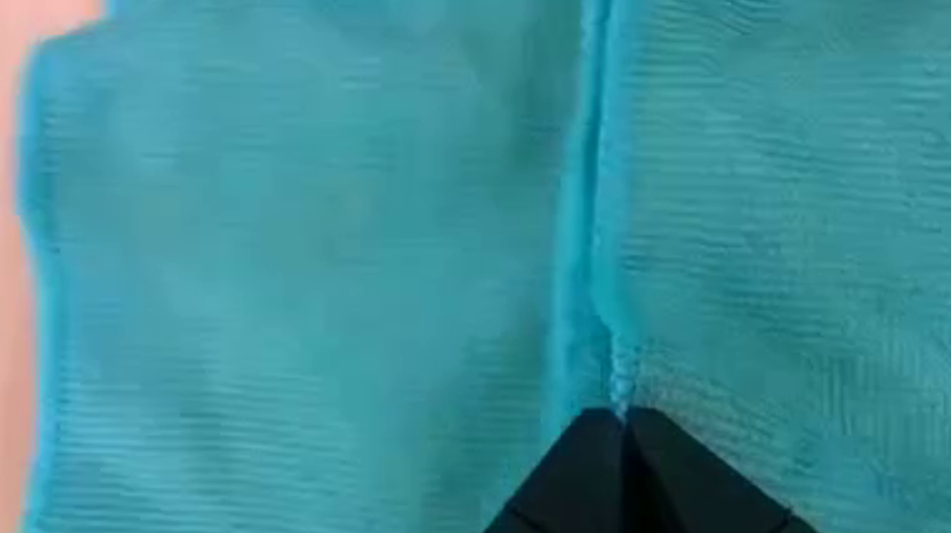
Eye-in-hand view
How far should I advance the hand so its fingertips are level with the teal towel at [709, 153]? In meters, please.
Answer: 0.037 meters
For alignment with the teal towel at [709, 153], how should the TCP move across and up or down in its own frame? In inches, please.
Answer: 0.6 inches to the right, 1.4 inches up
